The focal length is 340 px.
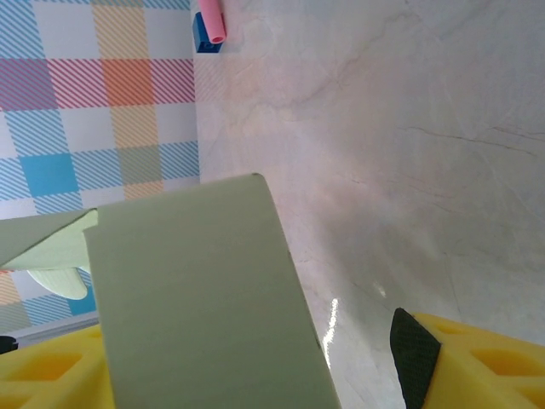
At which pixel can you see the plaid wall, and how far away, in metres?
(103, 102), 0.650 metres

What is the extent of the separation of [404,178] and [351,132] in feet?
0.185

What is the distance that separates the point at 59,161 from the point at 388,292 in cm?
68.3

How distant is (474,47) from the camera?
14.5 cm

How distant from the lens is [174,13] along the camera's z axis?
0.631 meters

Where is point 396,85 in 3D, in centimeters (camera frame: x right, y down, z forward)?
(7.2, -6.8, 18.8)

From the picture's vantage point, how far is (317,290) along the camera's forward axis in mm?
317

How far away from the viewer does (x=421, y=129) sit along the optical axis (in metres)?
0.178

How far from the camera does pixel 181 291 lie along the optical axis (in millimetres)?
66

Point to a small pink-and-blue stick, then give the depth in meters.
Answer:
(209, 24), 0.427 meters

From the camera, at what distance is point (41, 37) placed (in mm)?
567

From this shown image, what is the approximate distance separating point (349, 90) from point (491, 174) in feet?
0.367

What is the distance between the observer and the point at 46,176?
66.8cm

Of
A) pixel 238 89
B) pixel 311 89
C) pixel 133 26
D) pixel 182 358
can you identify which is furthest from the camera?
pixel 133 26

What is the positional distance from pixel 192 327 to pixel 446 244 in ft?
0.509

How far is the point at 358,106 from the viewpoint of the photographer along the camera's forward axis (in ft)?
0.723

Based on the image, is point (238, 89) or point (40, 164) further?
point (40, 164)

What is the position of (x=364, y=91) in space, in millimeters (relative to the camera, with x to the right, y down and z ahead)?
(61, -73, 213)
